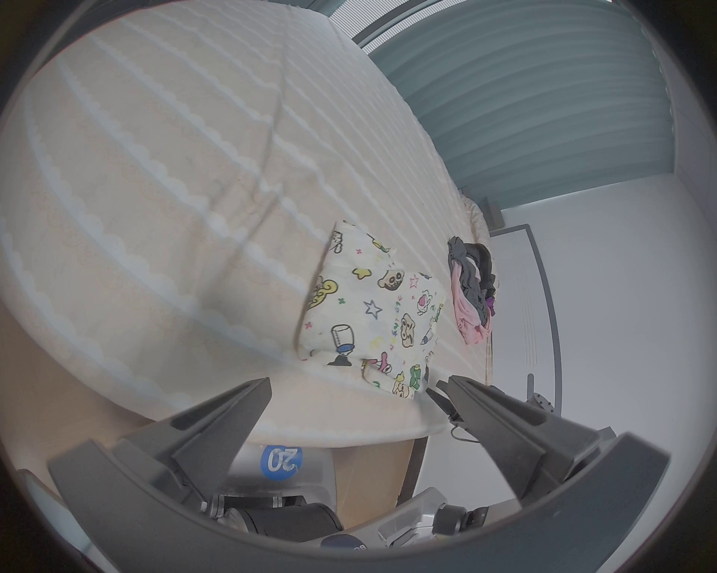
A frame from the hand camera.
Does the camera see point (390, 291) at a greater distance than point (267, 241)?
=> Yes.
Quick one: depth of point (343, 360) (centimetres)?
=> 22.3 cm.
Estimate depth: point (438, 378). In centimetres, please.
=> 45.5 cm.
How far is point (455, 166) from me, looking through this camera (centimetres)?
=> 134.3 cm.
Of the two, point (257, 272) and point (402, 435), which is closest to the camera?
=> Point (257, 272).
